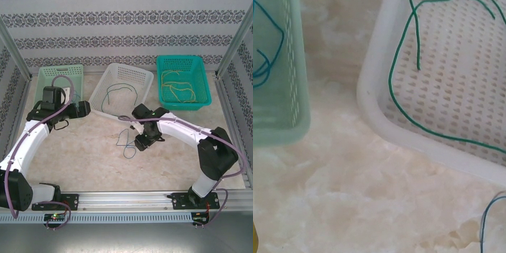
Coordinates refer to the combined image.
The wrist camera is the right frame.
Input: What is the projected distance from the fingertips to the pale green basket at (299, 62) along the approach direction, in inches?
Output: 6 in.
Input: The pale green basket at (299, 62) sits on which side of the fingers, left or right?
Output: Left.
